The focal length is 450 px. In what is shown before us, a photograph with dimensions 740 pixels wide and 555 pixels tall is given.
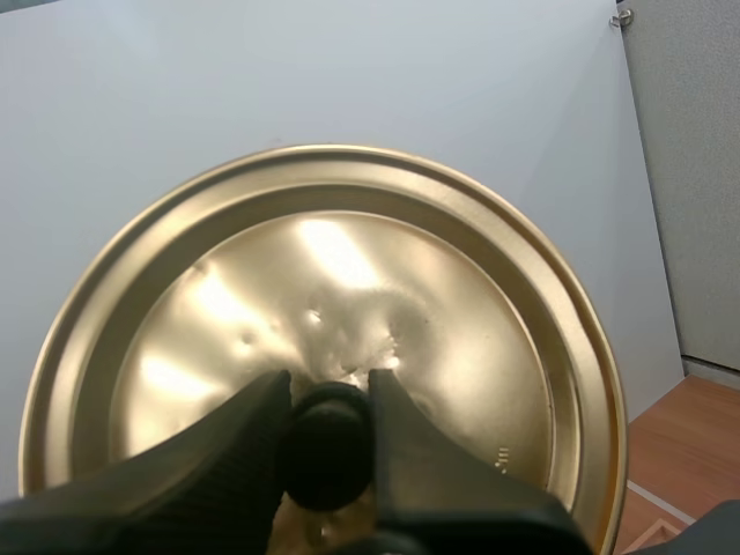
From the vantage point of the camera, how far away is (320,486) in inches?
4.34

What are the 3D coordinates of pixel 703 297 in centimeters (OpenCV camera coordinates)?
(52.2, 3.4, 71.4)

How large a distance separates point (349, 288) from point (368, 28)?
42.5 centimetres

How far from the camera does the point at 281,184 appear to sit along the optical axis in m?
0.14

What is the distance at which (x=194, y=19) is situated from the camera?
0.40 meters

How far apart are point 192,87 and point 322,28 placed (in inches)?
5.64

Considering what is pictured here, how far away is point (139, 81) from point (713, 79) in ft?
2.14

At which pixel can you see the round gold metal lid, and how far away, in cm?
[382, 302], 14.0 cm

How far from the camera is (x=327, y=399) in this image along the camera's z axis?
0.12 m

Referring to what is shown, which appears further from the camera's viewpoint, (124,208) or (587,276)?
(587,276)

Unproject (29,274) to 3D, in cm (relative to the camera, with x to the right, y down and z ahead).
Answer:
(-30.4, -0.2, 38.8)

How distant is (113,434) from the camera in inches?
5.26

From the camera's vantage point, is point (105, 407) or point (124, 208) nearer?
point (105, 407)

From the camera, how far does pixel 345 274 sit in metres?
0.14

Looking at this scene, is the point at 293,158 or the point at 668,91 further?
the point at 668,91

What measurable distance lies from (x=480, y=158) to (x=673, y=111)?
29.7cm

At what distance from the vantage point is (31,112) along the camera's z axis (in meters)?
0.37

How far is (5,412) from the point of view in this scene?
1.321 feet
